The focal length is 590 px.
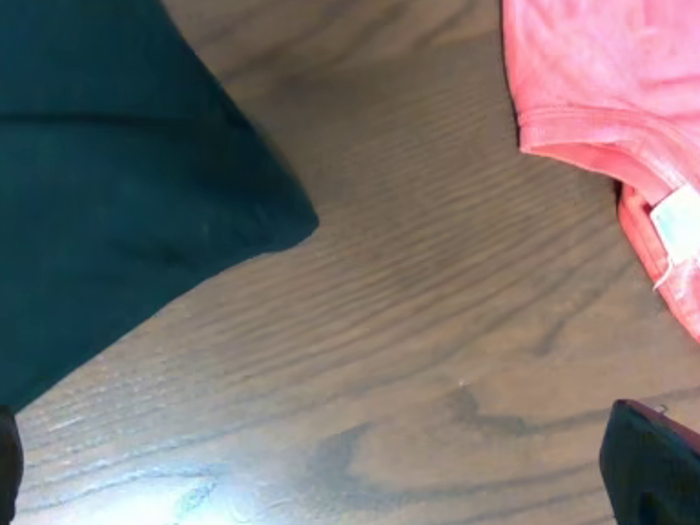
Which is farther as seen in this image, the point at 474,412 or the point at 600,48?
the point at 600,48

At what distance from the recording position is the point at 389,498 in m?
0.30

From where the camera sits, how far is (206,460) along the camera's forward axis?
0.933 feet

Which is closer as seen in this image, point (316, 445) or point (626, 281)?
point (316, 445)

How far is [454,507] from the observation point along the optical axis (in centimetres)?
30.3

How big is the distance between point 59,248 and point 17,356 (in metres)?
0.06

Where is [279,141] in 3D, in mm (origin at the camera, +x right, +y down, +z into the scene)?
(-37, -64, 309)

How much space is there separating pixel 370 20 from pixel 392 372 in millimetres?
192

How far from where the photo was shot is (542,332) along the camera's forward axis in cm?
32.1

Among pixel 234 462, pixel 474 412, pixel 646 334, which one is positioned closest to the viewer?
pixel 234 462

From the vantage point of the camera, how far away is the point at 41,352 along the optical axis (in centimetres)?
27.6

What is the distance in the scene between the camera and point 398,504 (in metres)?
0.30

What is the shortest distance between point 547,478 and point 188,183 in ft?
0.78

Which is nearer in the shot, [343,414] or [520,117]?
[343,414]

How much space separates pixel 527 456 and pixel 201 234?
0.20 m

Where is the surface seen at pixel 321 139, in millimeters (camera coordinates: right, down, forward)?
(-15, -66, 313)

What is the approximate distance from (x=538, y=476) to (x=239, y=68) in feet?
0.86

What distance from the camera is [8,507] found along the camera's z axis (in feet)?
0.30

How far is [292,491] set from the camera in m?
0.29

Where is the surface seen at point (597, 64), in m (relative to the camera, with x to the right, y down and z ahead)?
(0.136, -0.110, 0.332)

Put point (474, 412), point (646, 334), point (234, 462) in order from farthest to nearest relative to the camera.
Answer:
point (646, 334)
point (474, 412)
point (234, 462)

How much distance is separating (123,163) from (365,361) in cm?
15.9

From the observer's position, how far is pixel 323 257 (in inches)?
12.03
